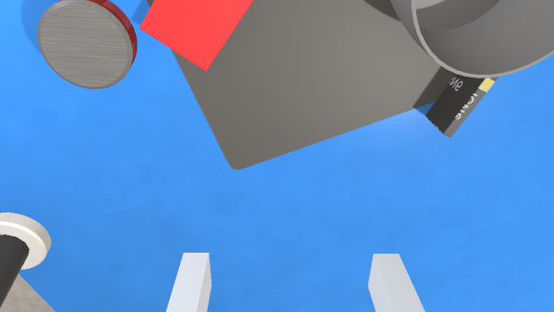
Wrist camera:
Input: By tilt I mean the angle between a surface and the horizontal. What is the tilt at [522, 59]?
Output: around 87 deg
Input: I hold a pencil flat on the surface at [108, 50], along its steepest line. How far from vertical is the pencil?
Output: around 90 deg
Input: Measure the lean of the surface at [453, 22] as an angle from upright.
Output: around 89 deg
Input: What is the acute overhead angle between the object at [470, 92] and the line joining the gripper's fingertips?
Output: around 66 deg
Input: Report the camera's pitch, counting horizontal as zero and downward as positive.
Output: around 57 deg
